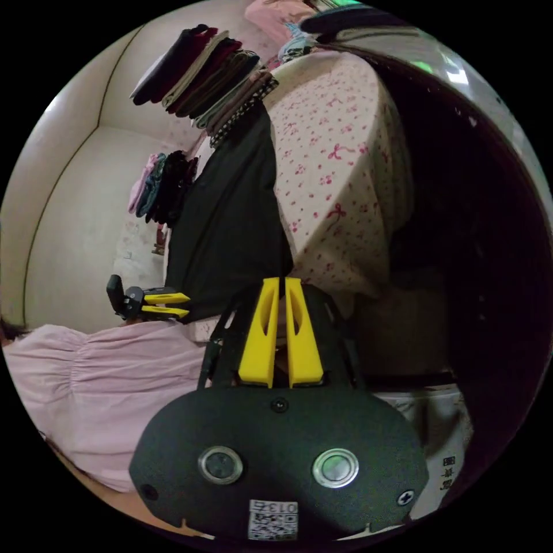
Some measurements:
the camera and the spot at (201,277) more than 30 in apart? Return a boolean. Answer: false
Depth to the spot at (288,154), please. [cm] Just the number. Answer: 21.3
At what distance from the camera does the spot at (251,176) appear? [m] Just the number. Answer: 0.279
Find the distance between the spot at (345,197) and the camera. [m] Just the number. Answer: 0.157
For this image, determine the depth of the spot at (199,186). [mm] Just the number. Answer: 544
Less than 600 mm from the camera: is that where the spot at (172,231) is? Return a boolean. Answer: false
